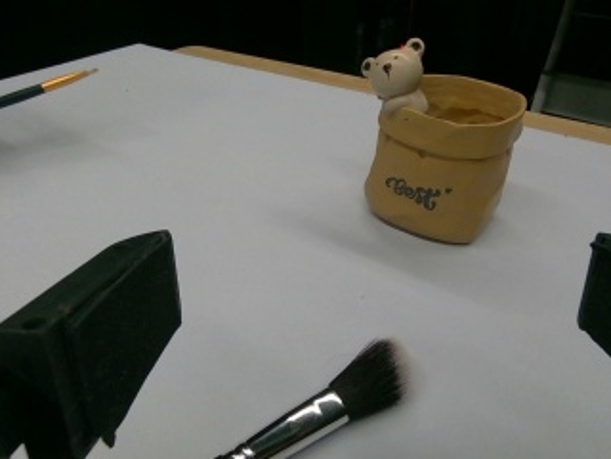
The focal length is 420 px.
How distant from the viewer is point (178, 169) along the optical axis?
0.333m

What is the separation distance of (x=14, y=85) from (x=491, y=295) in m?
0.561

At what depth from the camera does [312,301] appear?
213mm

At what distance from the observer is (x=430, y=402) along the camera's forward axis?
0.164m

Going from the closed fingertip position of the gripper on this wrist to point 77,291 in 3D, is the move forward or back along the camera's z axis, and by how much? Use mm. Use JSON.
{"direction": "back", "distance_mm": 45}

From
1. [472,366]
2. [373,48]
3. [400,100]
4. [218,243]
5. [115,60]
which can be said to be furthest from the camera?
[373,48]

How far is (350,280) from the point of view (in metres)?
0.223

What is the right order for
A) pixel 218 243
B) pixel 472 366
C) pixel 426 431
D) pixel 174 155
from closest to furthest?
pixel 426 431, pixel 472 366, pixel 218 243, pixel 174 155

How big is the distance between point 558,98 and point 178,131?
60.29 inches

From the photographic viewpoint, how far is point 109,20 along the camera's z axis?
1230 millimetres

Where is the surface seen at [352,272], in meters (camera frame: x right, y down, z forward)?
(0.026, 0.024, 0.228)

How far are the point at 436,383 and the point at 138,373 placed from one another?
13.3cm

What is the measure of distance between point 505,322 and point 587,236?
0.098 meters

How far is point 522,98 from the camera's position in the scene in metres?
0.215

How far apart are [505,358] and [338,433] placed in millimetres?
81

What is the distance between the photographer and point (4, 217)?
29.2cm

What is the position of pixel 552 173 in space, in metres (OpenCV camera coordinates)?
(0.188, -0.043, 0.300)

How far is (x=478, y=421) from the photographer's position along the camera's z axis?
15.6 centimetres

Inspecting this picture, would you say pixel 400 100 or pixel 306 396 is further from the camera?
pixel 400 100

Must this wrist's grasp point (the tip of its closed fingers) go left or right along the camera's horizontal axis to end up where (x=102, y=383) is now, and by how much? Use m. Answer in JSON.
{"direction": "left", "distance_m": 0.049}

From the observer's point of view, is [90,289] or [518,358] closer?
[90,289]

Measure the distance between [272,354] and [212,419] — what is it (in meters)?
0.036

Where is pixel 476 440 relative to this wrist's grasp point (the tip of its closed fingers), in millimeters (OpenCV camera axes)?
(46, 73, 39)

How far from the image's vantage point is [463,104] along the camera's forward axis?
0.248 meters

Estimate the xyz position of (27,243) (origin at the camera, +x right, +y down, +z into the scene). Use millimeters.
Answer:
(-169, 9, 267)

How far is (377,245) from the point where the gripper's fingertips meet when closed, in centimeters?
13.5

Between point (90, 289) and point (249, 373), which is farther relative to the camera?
point (249, 373)
